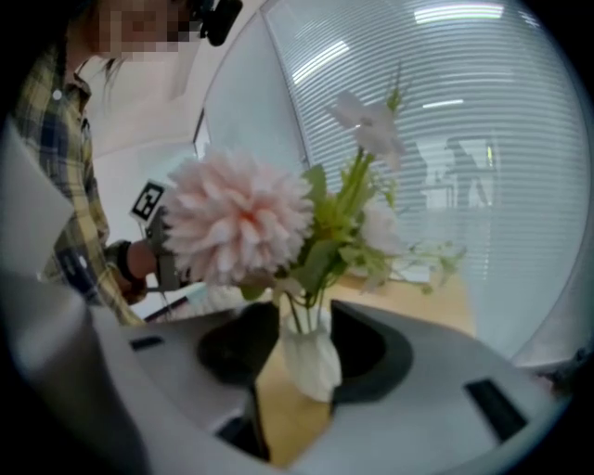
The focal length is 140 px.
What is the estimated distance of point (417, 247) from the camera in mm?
391

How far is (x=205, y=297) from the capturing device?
1.83 metres

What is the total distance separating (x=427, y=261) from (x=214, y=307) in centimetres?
218.9

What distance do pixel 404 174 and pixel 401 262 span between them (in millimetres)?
303

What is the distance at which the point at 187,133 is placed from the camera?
1584mm

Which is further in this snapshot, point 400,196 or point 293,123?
point 293,123

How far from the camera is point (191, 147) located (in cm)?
168.3

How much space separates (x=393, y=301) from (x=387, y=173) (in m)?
0.38

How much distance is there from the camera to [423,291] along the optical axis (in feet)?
0.96

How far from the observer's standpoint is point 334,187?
535 mm

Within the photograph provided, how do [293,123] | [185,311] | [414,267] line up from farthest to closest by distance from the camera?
[185,311] > [293,123] > [414,267]

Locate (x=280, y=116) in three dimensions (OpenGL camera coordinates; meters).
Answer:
(-0.086, 0.563, -0.546)

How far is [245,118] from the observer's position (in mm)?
702

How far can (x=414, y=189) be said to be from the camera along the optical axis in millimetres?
344

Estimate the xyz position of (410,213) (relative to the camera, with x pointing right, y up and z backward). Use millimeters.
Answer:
(359, 66, -376)

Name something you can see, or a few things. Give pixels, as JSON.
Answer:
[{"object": "white vase", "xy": [311, 365]}]

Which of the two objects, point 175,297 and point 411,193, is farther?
point 175,297

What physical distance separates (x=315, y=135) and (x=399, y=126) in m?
0.32
